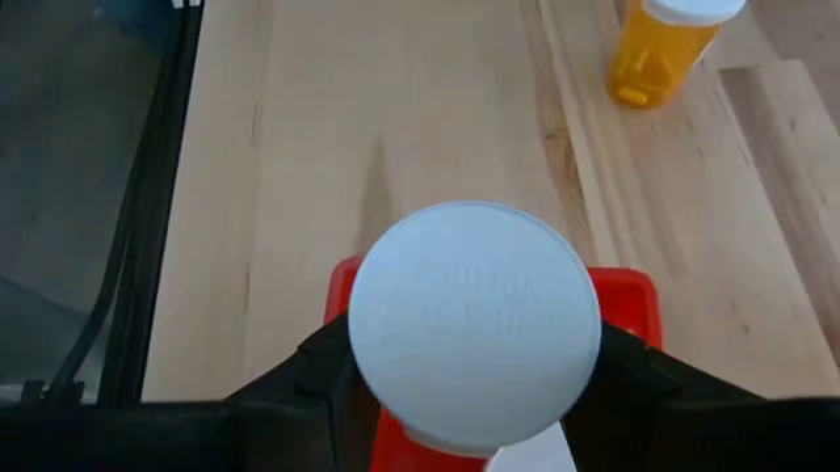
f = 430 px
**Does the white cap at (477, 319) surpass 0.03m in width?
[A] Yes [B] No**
A

